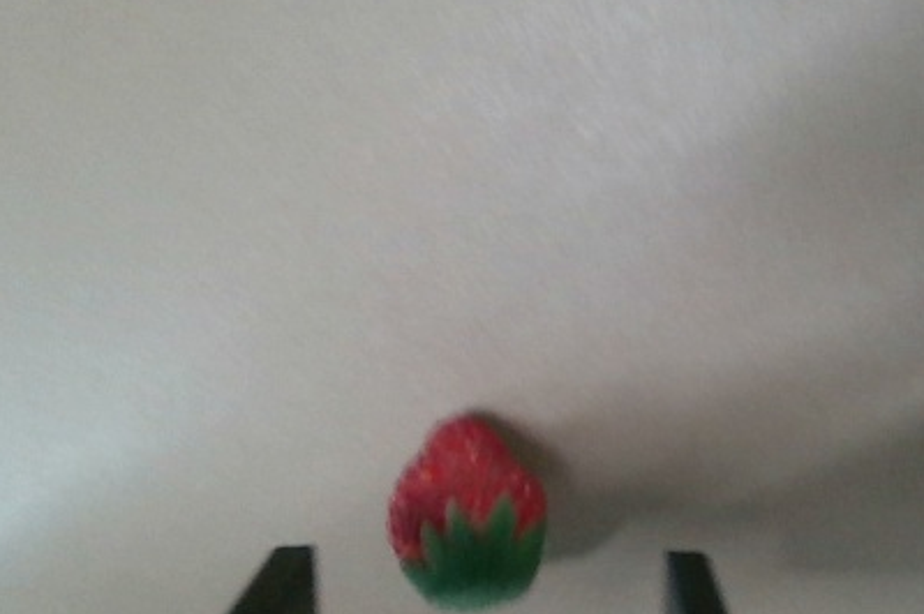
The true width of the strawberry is 3.2 centimetres.
